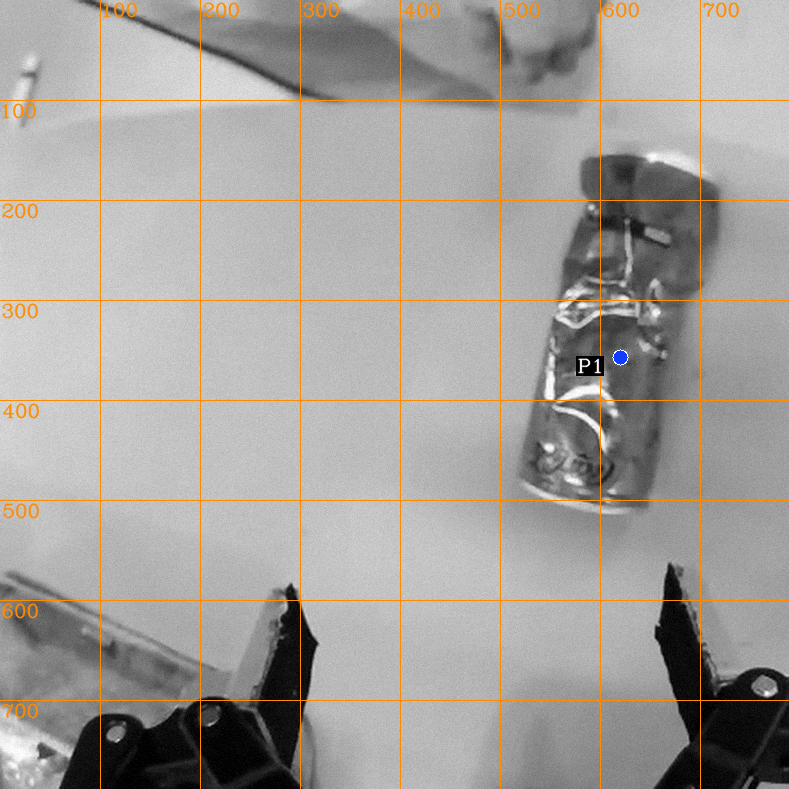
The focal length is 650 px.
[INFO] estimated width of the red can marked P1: 4.4 centimeters.
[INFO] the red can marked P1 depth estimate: 20.9 centimeters.
